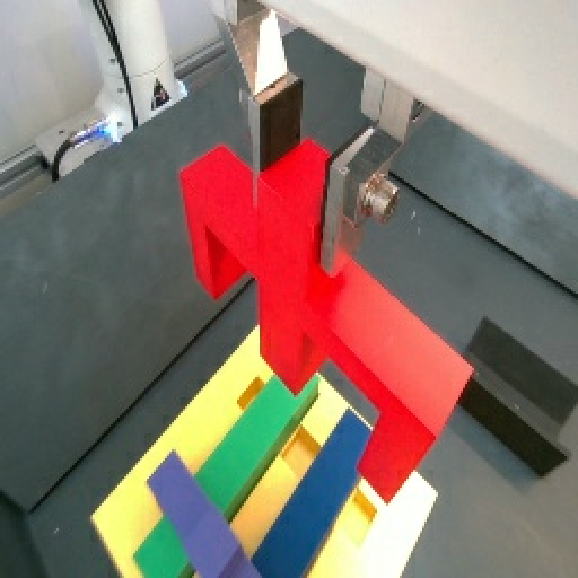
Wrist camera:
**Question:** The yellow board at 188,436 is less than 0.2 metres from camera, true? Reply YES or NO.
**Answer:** NO

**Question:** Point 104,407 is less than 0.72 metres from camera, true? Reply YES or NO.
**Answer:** YES

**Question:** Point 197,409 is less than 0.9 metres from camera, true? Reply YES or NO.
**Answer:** YES

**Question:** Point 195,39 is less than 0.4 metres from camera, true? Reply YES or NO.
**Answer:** NO

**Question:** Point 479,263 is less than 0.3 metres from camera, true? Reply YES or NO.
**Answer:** NO

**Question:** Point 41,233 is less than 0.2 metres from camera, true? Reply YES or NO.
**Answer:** NO

